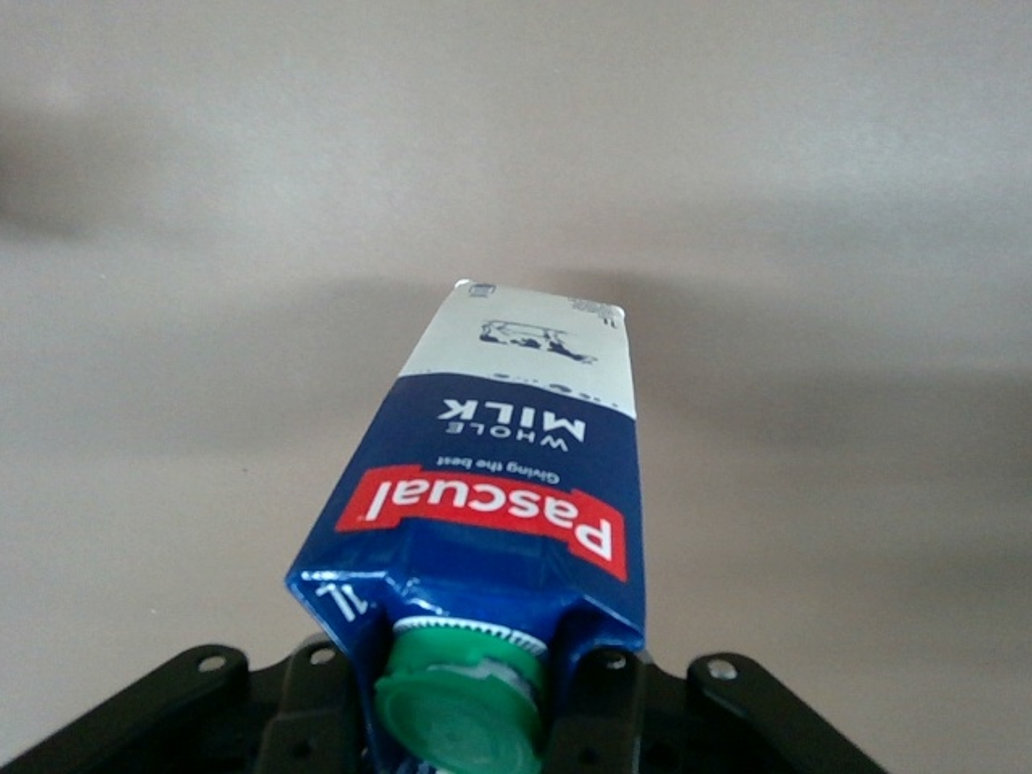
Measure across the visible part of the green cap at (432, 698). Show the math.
True size ≈ 2.7 cm
Endpoints: (376, 697), (536, 702)
Size in pixels = √((536 - 376)² + (702 - 697)²) = 160 px
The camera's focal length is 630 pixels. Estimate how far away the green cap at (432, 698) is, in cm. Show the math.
Distance = focal length × true size / size in pixels = 630 × 2.7 / 160 = 10.6 cm
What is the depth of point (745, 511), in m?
0.453
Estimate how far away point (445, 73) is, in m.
0.369
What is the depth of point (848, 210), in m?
0.388
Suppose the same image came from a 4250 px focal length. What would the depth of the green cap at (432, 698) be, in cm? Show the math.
Distance = focal length × true size / size in pixels = 4250 × 2.7 / 160 = 71.7 cm
